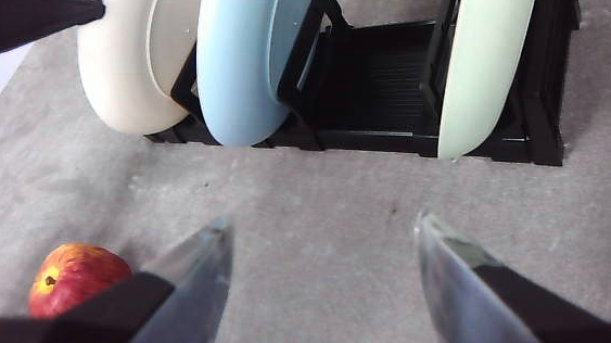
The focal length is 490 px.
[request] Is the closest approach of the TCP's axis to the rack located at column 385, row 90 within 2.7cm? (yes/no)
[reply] no
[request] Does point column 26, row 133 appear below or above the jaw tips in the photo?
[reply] In the photo, point column 26, row 133 is above the jaw tips.
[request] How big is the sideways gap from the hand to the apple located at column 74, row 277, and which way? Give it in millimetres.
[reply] Should be 196mm to the left.
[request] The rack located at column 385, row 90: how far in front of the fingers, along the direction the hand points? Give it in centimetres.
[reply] Approx. 26.3cm.
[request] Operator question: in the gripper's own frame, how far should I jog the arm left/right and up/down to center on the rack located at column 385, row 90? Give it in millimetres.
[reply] Go 47mm to the right and 38mm down.
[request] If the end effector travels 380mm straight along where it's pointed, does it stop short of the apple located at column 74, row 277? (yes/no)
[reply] no
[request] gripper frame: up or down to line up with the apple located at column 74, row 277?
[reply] It's down.
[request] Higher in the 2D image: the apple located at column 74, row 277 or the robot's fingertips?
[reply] The robot's fingertips are higher in the 2D image.
